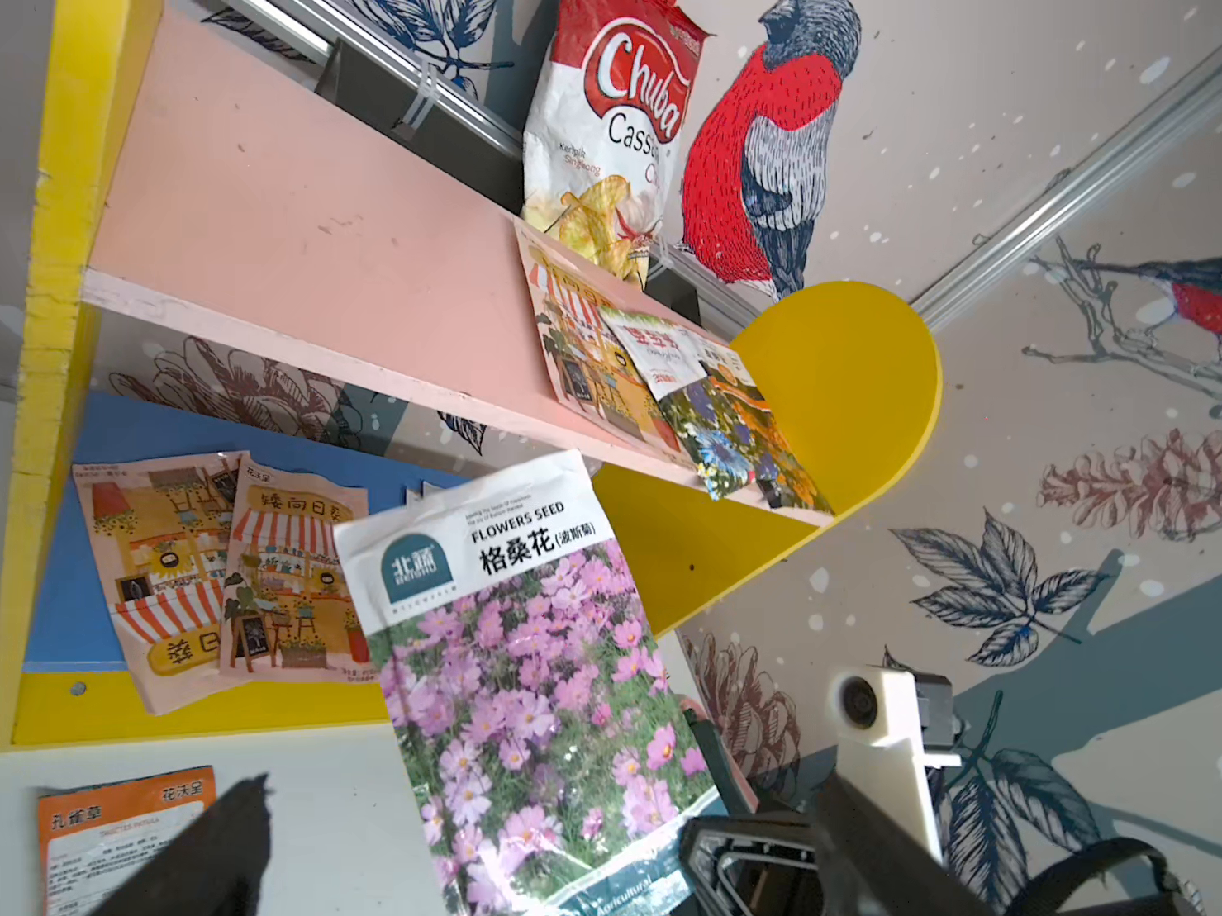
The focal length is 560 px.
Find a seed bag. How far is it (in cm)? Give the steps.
Pixel: (560, 779)
Edges: (404, 765), (667, 687)
Apparent size = √((667 - 404)² + (765 - 687)²) = 274 px
Real size ≈ 10.2 cm
Distance from the camera = focal length × real size / apparent size = 560 × 10.2 / 274 = 20.8 cm
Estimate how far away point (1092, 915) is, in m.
0.236
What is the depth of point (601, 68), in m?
0.393
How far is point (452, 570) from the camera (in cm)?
21.0
